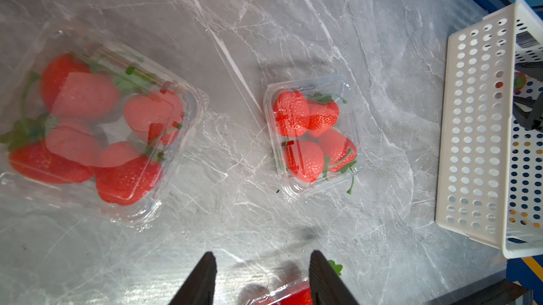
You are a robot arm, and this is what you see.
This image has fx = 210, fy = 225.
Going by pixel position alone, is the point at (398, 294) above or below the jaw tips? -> below
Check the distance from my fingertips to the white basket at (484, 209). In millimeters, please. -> 353 mm
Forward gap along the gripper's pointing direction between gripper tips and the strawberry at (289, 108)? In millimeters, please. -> 120 mm
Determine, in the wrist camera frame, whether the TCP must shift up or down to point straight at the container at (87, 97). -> up
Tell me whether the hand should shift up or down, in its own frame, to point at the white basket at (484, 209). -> down
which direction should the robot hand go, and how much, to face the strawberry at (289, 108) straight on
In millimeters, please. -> right 23 mm; up 32 mm
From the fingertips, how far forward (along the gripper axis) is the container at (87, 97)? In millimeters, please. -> 63 mm
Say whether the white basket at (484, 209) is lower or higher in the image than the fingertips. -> higher
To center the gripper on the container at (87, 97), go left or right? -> left
